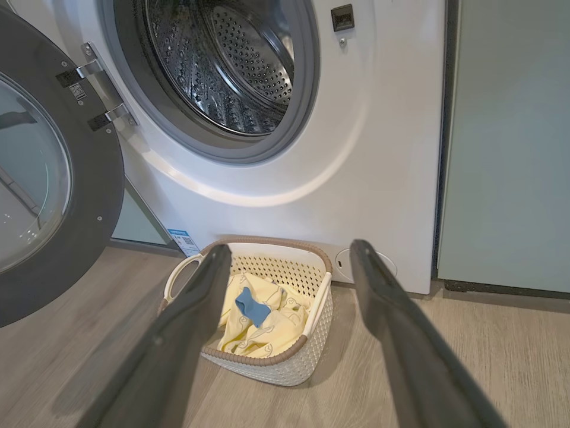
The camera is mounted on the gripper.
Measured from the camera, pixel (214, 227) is 63.5 cm away.
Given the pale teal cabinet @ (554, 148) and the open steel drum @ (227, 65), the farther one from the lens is the open steel drum.
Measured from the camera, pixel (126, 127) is 52.4 cm away.
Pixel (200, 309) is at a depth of 7.8 cm.
